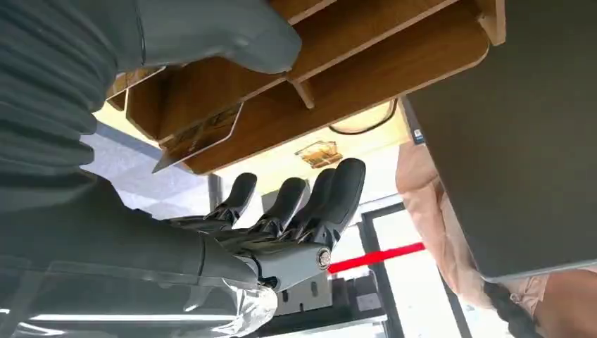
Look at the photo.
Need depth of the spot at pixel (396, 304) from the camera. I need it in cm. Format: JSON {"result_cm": 308.0}
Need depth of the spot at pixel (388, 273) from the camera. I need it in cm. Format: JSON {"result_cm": 320.8}
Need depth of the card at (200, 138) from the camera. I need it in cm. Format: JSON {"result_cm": 16.9}
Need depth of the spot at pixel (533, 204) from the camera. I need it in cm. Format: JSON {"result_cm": 16.2}
